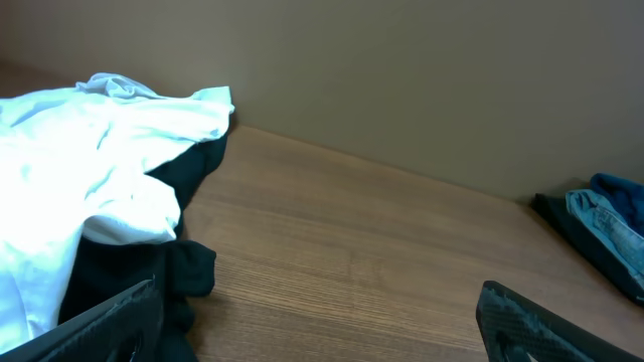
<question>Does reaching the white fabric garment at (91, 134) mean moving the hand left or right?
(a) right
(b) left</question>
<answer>(b) left</answer>
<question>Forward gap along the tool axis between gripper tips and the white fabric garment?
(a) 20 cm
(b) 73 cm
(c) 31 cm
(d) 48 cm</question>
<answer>(c) 31 cm</answer>
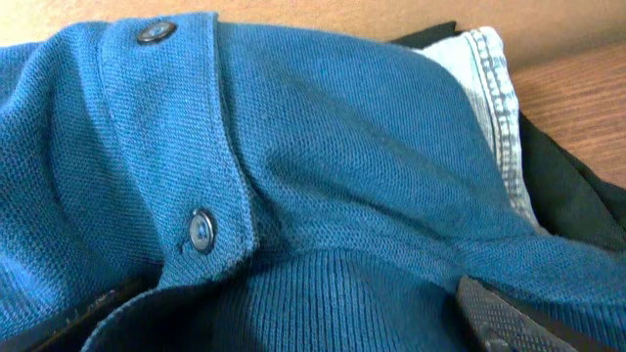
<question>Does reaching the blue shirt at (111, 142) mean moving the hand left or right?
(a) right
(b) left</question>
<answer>(b) left</answer>
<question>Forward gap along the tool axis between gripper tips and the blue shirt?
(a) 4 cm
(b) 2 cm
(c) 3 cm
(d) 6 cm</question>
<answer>(b) 2 cm</answer>
